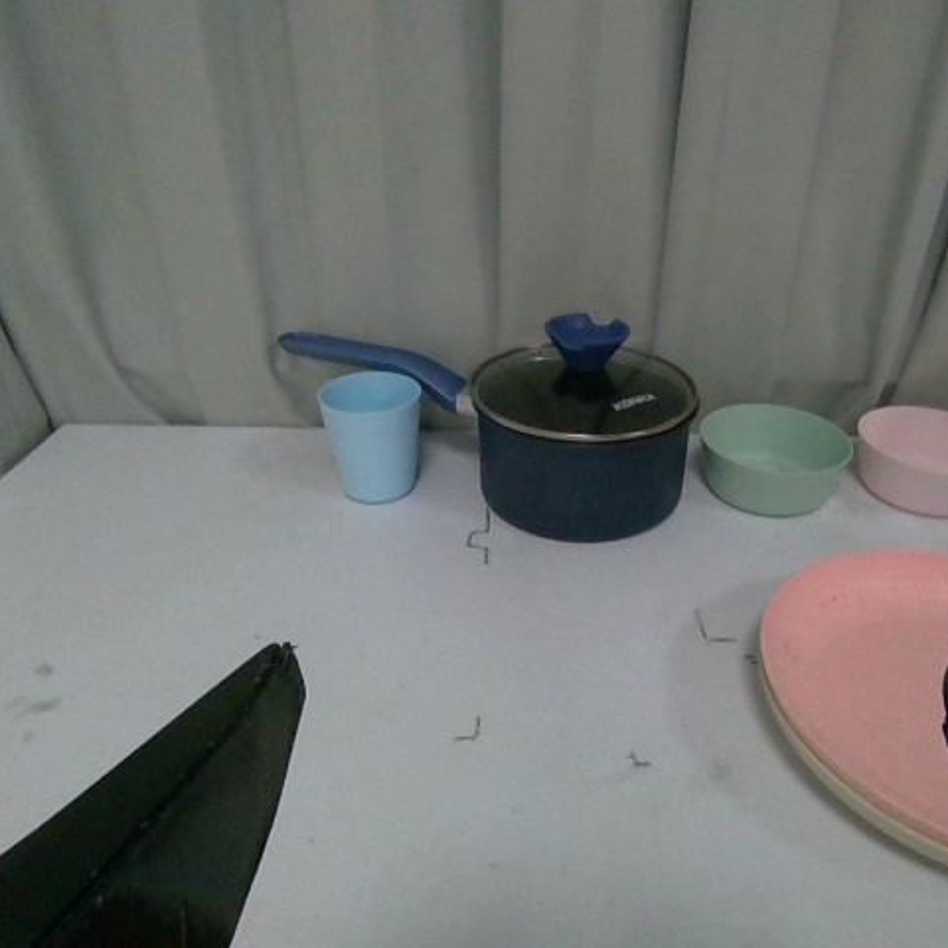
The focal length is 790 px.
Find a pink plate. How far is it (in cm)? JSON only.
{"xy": [862, 632], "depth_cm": 47.5}
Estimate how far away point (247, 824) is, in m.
0.087
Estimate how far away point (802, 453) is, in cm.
66.0
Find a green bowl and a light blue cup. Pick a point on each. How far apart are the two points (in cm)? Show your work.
Green bowl: at (783, 478), depth ≈ 58.0 cm
Light blue cup: at (366, 423), depth ≈ 56.5 cm
Offset across the image ≈ 30.6 cm
Depth offset = 58.0 − 56.5 = 1.5 cm
Distance = √(offset across the image² + depth offset²) = √(30.6² + 1.5²) = 30.6 cm
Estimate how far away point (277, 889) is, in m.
0.341
